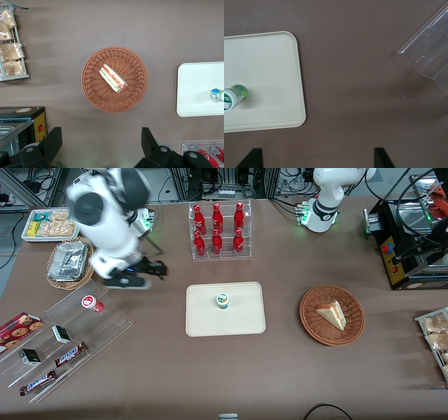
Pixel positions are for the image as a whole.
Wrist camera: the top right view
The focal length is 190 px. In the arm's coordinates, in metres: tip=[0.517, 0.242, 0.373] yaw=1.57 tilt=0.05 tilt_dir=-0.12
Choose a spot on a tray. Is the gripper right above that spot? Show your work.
Tray: at (270, 64)
Where the gripper would land: (329, 79)
Offset right in the image ≈ -0.161 m
Offset up in the image ≈ 0.046 m
Image right, in the arm's axes = (cos(yaw), sin(yaw)) = (cos(1.57), sin(1.57)) = (0.001, 1.000)
Image up, in the arm's axes = (-sin(yaw), cos(yaw)) = (-1.000, 0.001)
Move = offset right × image right + offset up × image up = -0.161 × (0.001, 1.000) + 0.046 × (-1.000, 0.001) = (-0.046, -0.161) m
Target = tip + move = (0.517, 0.242) + (-0.046, -0.161) = (0.471, 0.081) m
Distance to move = √((-0.046)² + (-0.161)²) = 0.167 m
Lined up (within 0.02 m)? 0.167 ≥ 0.02, so no
